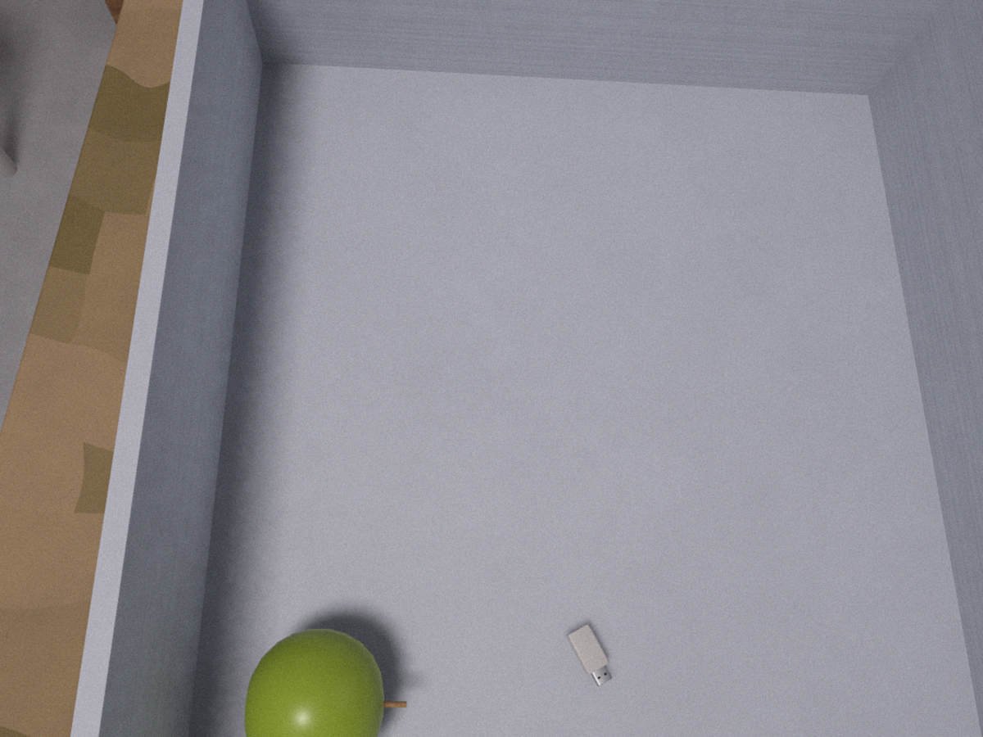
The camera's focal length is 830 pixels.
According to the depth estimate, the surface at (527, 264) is 47 cm from the camera.
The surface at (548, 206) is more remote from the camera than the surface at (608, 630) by 8 cm.
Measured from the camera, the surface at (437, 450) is 43 cm away.
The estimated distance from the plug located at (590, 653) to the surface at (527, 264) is 21 cm.
